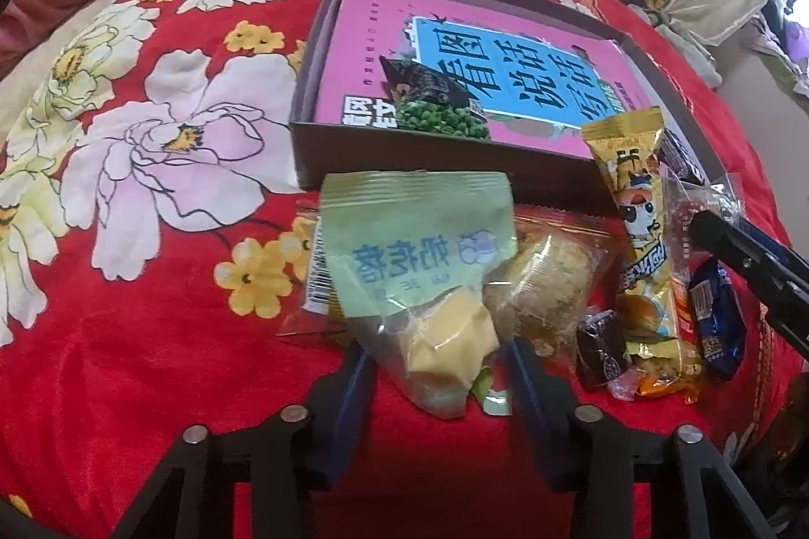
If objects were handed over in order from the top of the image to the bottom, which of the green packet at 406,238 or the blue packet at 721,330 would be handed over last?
the blue packet
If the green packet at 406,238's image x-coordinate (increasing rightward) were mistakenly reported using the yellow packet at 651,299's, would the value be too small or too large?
too large
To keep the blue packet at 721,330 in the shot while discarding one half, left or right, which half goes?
left
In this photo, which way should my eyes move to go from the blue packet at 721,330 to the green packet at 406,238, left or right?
left
